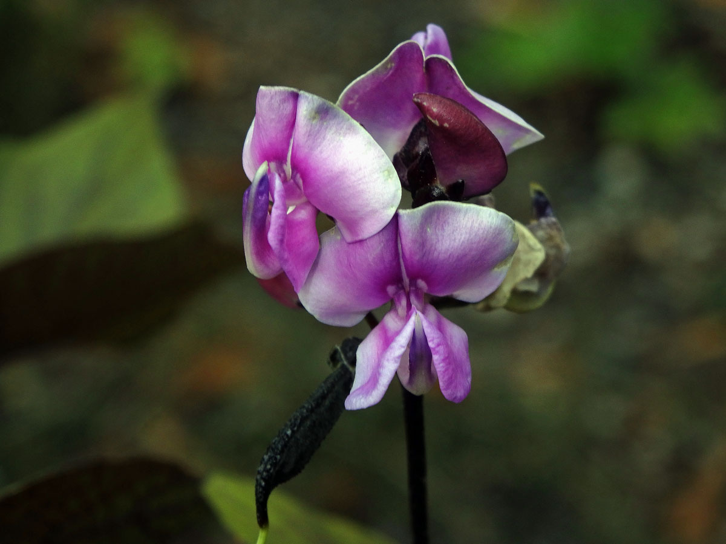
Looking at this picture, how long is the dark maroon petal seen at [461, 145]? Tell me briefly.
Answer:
Estimated 11 mm.
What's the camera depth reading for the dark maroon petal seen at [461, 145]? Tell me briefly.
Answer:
The camera is 111 mm from the dark maroon petal seen at [461, 145].
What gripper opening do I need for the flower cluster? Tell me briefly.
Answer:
Looks like 31 mm.
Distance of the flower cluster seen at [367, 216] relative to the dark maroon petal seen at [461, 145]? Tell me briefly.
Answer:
I'd say 11 mm.
